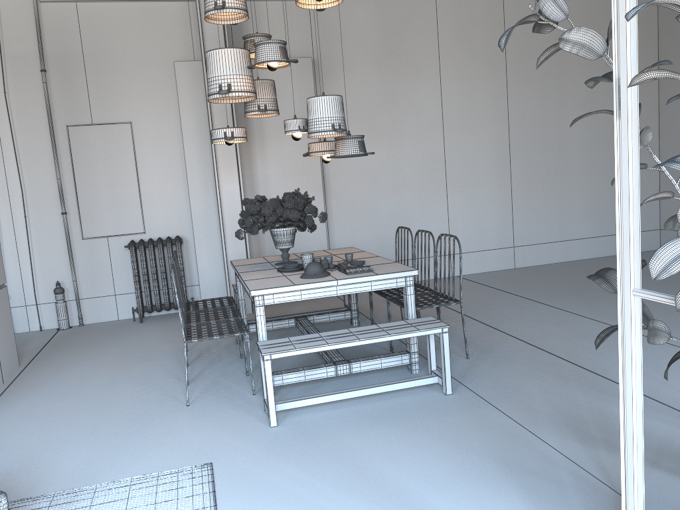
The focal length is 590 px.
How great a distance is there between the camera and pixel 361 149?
4853mm

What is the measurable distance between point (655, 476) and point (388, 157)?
5.66 meters

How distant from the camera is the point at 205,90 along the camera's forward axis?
21.6 ft

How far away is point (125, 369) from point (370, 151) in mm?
4220

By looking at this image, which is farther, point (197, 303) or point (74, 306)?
point (74, 306)

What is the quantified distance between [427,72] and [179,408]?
562cm

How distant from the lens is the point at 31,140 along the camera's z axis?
6.75 m

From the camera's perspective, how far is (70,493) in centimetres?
305

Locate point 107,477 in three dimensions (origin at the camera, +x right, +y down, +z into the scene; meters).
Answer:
(-1.26, 1.21, 3.20)

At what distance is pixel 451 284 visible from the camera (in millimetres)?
7713

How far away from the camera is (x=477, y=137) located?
26.7 ft

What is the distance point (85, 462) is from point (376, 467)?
1.69 metres

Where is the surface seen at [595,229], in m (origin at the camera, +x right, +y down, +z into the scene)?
(3.82, -0.38, 8.78)

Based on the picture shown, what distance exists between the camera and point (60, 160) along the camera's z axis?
22.5 feet

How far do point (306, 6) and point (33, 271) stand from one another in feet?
14.5

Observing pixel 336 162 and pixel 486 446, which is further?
pixel 336 162

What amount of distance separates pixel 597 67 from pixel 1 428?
27.7 feet

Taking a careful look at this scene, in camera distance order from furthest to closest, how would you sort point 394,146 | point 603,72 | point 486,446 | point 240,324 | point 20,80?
point 603,72 > point 394,146 > point 20,80 > point 240,324 > point 486,446

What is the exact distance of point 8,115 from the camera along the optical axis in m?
6.61

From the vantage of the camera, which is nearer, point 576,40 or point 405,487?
point 576,40

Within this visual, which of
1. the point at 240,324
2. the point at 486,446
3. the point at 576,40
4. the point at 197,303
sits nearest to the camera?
the point at 576,40

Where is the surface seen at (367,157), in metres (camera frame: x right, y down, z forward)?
(0.36, -1.28, 7.78)

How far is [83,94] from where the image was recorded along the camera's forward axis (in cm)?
683
